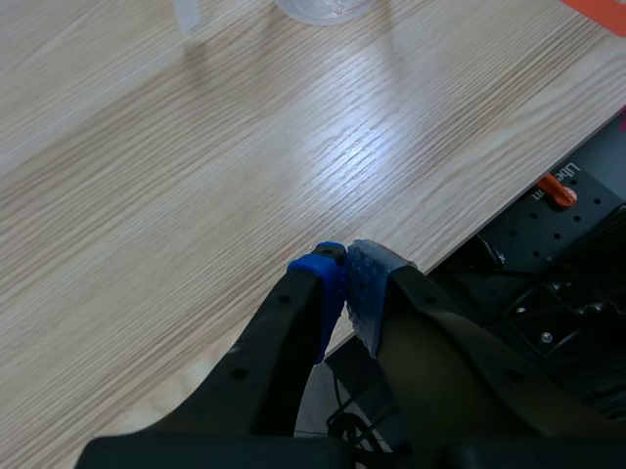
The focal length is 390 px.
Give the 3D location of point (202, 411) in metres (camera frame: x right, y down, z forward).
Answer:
(-0.017, 0.025, 0.057)

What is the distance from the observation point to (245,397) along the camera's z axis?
0.060 meters

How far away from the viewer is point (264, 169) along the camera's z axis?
209 mm

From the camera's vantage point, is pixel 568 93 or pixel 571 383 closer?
pixel 568 93

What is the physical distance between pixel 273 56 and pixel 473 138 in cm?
12.9

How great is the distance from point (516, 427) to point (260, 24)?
262 mm

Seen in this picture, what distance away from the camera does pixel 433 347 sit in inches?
2.88

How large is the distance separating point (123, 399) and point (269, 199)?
119mm

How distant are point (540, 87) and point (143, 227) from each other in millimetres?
227

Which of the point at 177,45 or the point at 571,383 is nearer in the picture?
the point at 177,45

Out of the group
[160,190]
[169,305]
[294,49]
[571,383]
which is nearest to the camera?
[169,305]

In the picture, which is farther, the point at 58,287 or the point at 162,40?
the point at 162,40

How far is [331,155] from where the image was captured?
20.7 centimetres

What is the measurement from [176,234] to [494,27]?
0.707 feet

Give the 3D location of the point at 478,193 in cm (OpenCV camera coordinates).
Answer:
(8.0, -2.4, 18.9)

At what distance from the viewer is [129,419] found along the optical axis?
6.86 inches

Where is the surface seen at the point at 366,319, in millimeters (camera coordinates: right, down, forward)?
(13, 19, 98)

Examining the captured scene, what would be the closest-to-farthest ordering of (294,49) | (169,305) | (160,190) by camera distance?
1. (169,305)
2. (160,190)
3. (294,49)

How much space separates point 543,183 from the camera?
0.402 m

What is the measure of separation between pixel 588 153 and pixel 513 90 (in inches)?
10.96

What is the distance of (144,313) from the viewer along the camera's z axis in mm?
191

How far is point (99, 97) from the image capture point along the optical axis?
9.56 inches

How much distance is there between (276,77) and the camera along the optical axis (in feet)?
0.754
